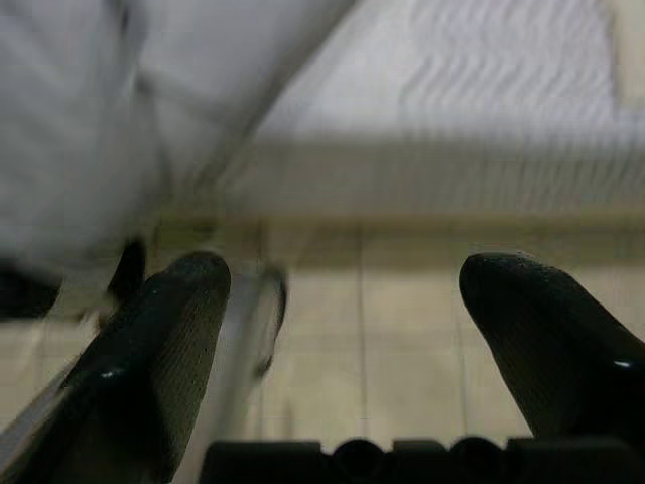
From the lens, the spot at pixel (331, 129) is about 0.337 m away.
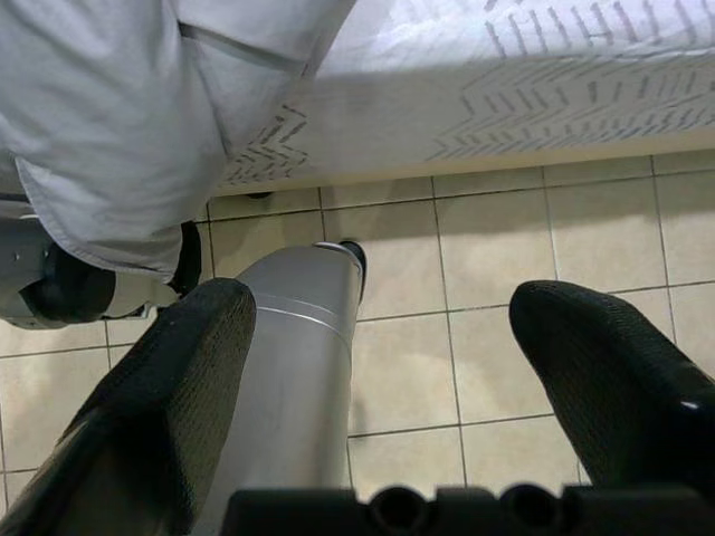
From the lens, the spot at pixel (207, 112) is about 0.281 m away.
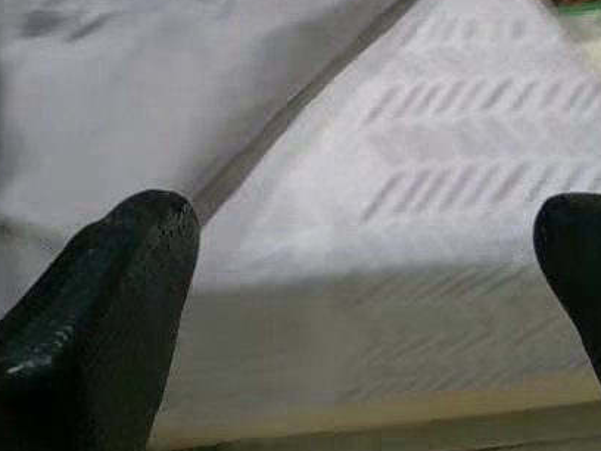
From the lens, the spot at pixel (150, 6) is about 0.381 m away.
